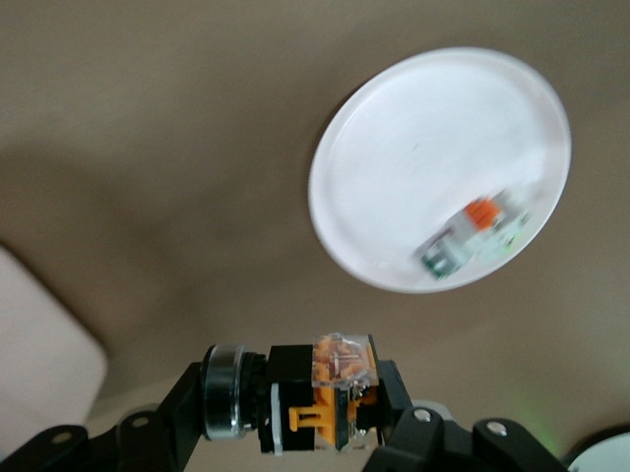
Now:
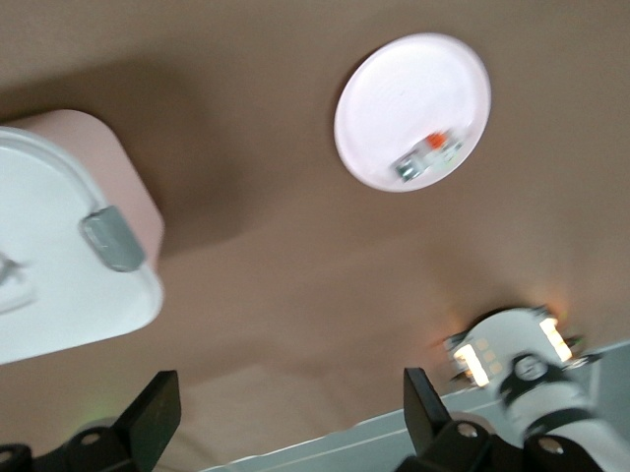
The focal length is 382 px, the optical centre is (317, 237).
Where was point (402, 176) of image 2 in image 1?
[431, 271]
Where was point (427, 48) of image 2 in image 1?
[448, 71]
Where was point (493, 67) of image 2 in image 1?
[571, 85]
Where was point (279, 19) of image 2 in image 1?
[198, 61]
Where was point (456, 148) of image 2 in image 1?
[519, 225]
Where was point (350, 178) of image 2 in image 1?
[354, 275]
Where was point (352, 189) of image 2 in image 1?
[360, 289]
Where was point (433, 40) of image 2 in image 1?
[457, 57]
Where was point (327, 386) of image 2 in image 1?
out of view
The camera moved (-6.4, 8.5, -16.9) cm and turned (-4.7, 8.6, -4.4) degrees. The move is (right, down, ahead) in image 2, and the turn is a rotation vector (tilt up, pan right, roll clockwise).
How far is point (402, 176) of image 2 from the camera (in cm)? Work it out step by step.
In image 1: (431, 271)
Lens distortion: small
Corrected for the turn = (431, 271) rotated by (4.7, -8.6, 4.4) degrees = (369, 245)
Disparity in y = 245 − 176 = 69 px
Pixels from centre = 245 − 237 = 8 px
Depth = (focal length × move down − pixels from centre × move ahead) / disparity = (382 × 8.5 − 8 × (-16.9)) / 69 = (3247 − (-135.2)) / 69 = 3382.2 / 69 = 49.0 cm
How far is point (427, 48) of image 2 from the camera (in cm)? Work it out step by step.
In image 1: (448, 71)
Lens distortion: small
Corrected for the turn = (448, 71) rotated by (4.7, -8.6, 4.4) degrees = (404, 49)
Disparity in x = 404 − 427 = -23 px
Pixels from centre = 404 − 317 = 87 px
Depth = (focal length × move right − pixels from centre × move ahead) / disparity = (382 × (-6.4) − 87 × (-16.9)) / (-23) = (-2444.8 − (-1470.3)) / (-23) = -974.5 / (-23) = 42.4 cm
